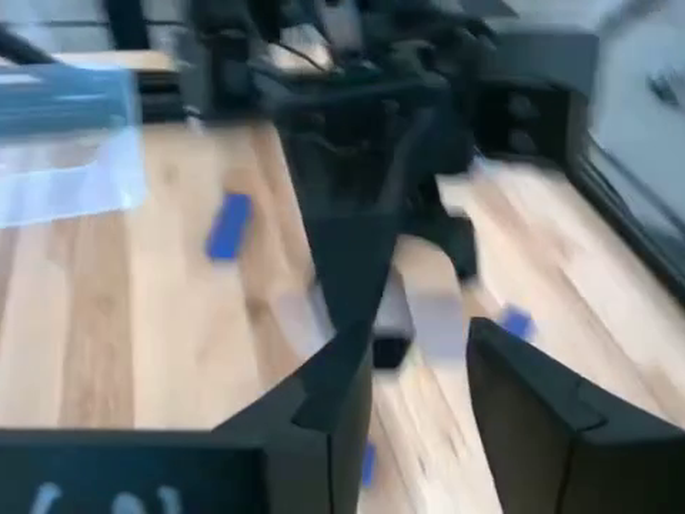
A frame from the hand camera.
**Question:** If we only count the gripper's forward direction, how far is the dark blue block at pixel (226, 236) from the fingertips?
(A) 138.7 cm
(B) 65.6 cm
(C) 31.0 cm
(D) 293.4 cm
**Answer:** (C) 31.0 cm

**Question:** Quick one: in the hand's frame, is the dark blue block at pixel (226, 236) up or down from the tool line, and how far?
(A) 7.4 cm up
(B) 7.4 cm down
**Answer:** (B) 7.4 cm down

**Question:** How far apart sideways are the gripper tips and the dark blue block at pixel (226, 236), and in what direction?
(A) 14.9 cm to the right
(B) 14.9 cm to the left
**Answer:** (B) 14.9 cm to the left

